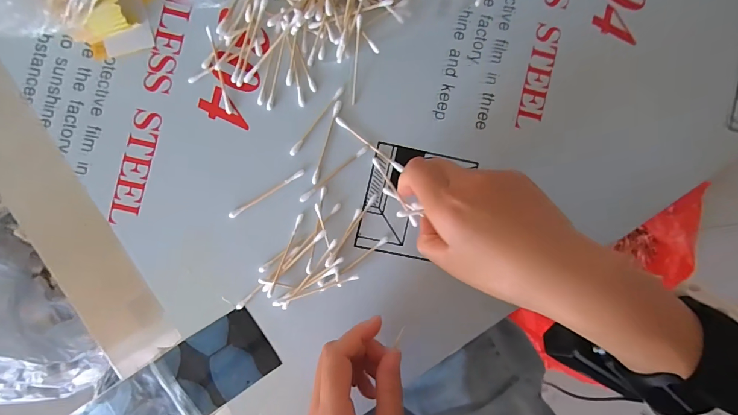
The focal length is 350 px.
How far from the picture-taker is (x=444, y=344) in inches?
12.59

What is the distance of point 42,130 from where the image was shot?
0.28m

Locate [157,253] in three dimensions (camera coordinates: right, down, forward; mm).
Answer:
(-178, 38, 296)

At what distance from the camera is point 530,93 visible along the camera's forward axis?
0.31 m

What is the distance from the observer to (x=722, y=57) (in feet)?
1.12

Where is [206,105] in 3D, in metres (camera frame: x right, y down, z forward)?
(-0.136, -0.085, 0.294)

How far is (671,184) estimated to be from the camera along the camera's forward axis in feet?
1.08

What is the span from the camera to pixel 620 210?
327mm

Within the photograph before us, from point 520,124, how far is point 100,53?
360mm

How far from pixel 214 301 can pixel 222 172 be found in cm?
10.9

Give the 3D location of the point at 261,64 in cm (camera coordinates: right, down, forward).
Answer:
(-8.9, -11.9, 29.2)

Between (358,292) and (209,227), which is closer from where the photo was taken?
(209,227)

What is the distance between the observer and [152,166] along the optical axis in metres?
0.29

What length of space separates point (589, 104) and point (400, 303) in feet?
0.84

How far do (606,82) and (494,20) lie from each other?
0.12 metres

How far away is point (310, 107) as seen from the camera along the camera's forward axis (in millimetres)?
297

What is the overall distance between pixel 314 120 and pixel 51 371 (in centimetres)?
76.5

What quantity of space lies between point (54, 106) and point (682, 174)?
21.90 inches

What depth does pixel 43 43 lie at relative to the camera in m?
0.29

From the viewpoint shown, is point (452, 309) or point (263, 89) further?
point (452, 309)

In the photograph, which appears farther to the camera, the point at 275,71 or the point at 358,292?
the point at 358,292
